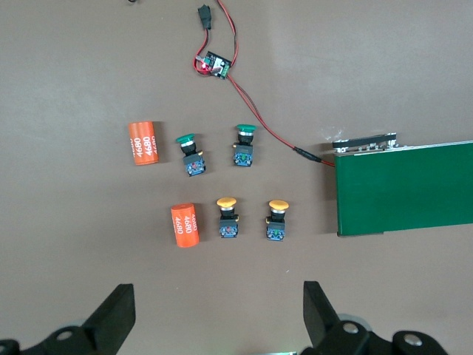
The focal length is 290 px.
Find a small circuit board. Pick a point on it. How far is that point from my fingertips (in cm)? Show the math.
Where the fingertips would meet: pixel (220, 289), depth ~ 16.4 cm
Small circuit board: pixel (219, 66), depth ~ 53.0 cm
Ahead = object depth - fingertip depth = 53.0 - 16.4 = 36.6 cm
Right of the fingertips ~ -2.6 cm
Down from the fingertips ~ -27.5 cm
Distance = sqrt(ahead**2 + right**2 + down**2) = sqrt(36.6**2 + (-2.6)**2 + (-27.5)**2) = 45.9 cm
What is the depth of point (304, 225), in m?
0.60
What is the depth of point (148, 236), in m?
0.62
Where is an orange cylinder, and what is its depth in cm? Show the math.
Location: (142, 131)
Edge pixels: (139, 122), (147, 163)
Span in pixels = sqrt((147 - 139)**2 + (163 - 122)**2) = 42 px
Actual span ~ 7.8 cm
Depth = focal length * actual span / span in pixels = 290 * 7.8 / 42 = 53.9 cm
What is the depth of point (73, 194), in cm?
60.3
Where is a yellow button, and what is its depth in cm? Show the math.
Location: (278, 205)
Edge pixels: (269, 205), (288, 205)
Span in pixels = 288 - 269 = 19 px
Actual span ~ 3.8 cm
Depth = focal length * actual span / span in pixels = 290 * 3.8 / 19 = 58.0 cm
